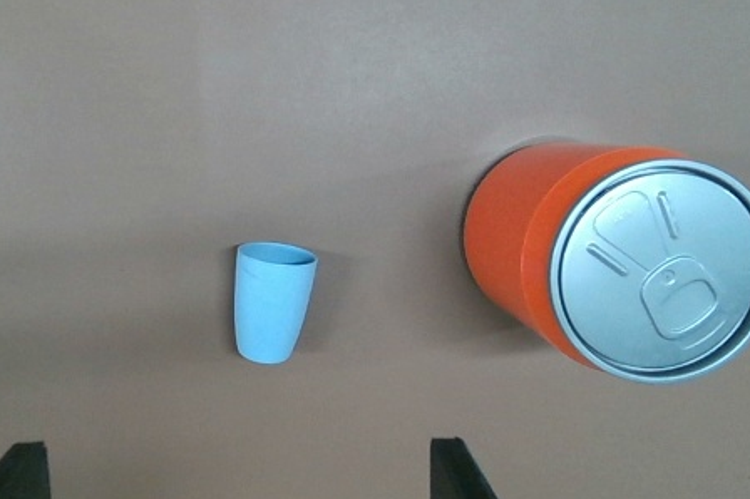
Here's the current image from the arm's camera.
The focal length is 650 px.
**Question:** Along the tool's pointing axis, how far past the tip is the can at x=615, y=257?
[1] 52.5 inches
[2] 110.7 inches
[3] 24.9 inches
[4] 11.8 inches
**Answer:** 4

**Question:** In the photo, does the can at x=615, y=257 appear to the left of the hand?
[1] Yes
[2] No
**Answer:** 2

